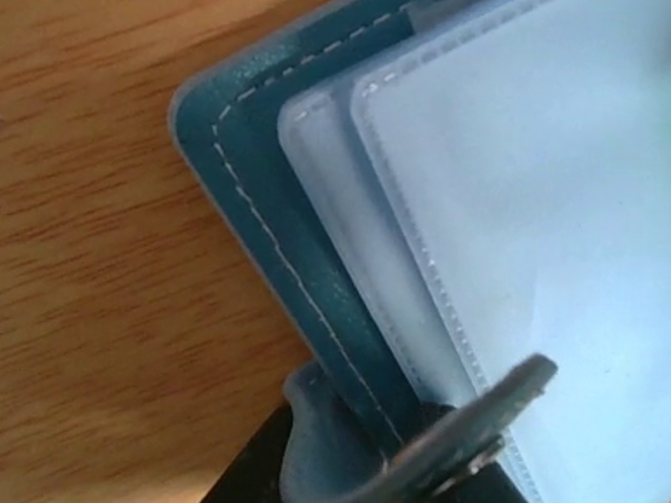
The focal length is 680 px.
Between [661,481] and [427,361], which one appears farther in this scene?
[661,481]

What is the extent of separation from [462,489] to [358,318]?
2.2 centimetres

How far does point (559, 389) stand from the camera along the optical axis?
0.090m

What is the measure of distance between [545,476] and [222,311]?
0.169 feet

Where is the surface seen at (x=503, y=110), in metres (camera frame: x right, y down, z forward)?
(0.018, -0.015, 0.069)

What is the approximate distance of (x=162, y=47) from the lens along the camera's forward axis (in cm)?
6.7

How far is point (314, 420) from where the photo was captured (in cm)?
8.5

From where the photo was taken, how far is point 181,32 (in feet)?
0.218

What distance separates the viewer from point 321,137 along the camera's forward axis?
0.219 feet

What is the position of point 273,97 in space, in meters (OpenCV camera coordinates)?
(-0.006, -0.016, 0.068)

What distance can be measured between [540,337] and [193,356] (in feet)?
0.143

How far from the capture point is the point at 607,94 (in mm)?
72

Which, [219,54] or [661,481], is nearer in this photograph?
[219,54]

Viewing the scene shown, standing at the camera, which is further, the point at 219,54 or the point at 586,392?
the point at 586,392

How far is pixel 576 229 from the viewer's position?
0.079 metres

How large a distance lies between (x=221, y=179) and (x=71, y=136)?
0.015 metres

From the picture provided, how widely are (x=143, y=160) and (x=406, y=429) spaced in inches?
1.89

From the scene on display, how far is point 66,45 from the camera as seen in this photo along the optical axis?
2.53 inches

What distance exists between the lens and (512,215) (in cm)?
7.5

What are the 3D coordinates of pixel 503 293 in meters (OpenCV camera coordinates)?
(0.020, 0.005, 0.080)
